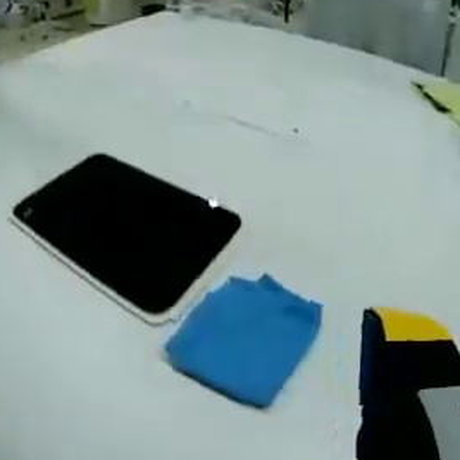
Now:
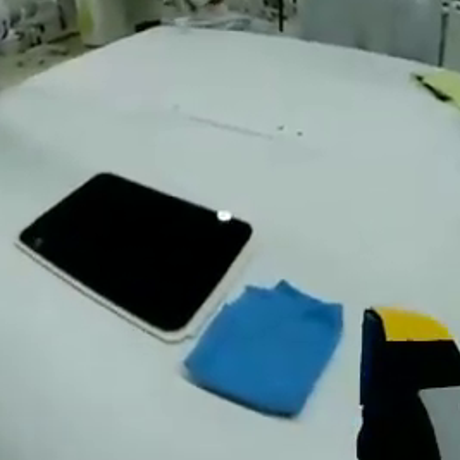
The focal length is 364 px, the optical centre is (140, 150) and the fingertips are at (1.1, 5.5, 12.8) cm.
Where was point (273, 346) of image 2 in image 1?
[253, 337]
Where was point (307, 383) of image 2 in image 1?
[282, 376]
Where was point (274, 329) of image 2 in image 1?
[255, 321]
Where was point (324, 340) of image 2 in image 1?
[302, 336]
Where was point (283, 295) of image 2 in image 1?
[265, 288]
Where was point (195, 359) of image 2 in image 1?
[176, 343]
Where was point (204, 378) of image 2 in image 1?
[183, 363]
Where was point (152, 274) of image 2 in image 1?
[140, 257]
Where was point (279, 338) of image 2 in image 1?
[259, 330]
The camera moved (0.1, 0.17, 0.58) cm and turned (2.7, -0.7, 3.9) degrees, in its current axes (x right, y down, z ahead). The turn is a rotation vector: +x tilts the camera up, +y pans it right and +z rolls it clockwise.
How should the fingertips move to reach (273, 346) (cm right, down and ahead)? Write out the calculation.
Same point in image 1: (253, 337)
Lens distortion: too large to triangulate
Estimated depth ≈ 24.7 cm
Right of the camera ≈ 10.6 cm
Down from the camera ≈ 15.6 cm
From the fingertips = (right, down, depth) - fingertips = (10.6, 15.6, 24.7) - (1.1, 5.5, 12.8) = (9.5, 10.1, 11.9) cm
Between the fingers? no
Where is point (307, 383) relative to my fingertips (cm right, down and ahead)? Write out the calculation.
Same point in image 1: (282, 376)
Lens distortion: too large to triangulate
Estimated depth ≈ 21.0 cm
Right of the camera ≈ 12.4 cm
Down from the camera ≈ 17.4 cm
From the fingertips = (right, down, depth) - fingertips = (12.4, 17.4, 21.0) - (1.1, 5.5, 12.8) = (11.3, 11.9, 8.2) cm
Between the fingers? no
